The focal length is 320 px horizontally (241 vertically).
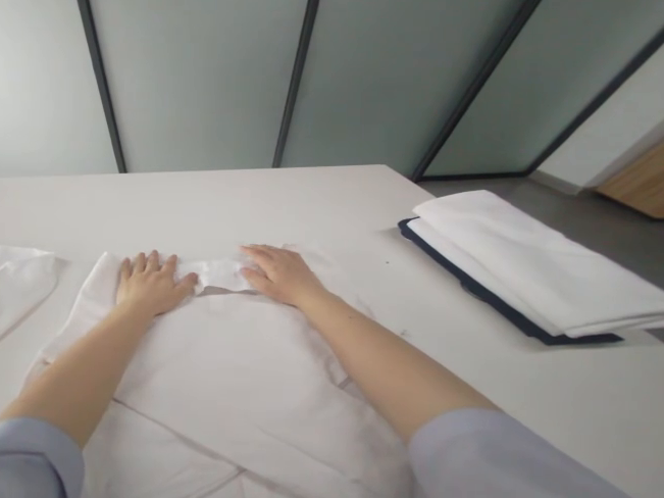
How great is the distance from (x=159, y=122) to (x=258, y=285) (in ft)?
5.624

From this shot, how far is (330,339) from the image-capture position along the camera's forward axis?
0.423m

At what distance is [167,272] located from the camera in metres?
0.440

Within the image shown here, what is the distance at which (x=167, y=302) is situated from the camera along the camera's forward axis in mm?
395

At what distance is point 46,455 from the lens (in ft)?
0.566

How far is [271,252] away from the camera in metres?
0.512

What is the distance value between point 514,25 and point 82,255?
92.72 inches

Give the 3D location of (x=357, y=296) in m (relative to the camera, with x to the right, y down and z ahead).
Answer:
(0.034, 0.093, 0.529)

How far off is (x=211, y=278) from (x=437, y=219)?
40.6cm

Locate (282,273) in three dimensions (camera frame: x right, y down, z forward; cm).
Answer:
(-6.6, 4.8, 47.6)

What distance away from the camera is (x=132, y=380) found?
0.308 m

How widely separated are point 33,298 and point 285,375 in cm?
37.8

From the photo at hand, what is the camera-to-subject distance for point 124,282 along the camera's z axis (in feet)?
1.309

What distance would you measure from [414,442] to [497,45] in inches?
92.92

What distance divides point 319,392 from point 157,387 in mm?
178

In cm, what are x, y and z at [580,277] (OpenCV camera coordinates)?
(28.6, 4.8, 56.8)

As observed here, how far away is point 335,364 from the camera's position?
416mm

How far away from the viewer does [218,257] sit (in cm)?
50.9
